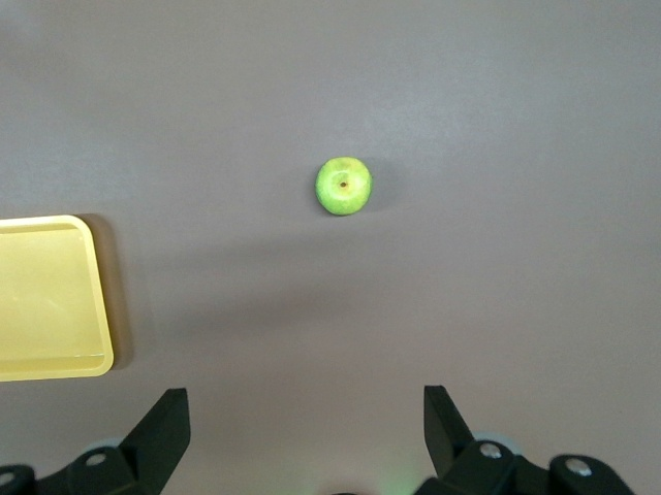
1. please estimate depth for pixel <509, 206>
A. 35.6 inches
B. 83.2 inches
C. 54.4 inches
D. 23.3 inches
D
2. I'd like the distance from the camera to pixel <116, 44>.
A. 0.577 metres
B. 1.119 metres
A
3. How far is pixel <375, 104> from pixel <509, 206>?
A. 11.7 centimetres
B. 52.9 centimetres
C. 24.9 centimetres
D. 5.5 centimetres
C
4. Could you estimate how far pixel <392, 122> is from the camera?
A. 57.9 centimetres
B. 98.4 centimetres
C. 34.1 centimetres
A
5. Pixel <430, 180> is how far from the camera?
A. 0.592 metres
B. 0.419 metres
A
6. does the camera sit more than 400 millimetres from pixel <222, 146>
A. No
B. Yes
B
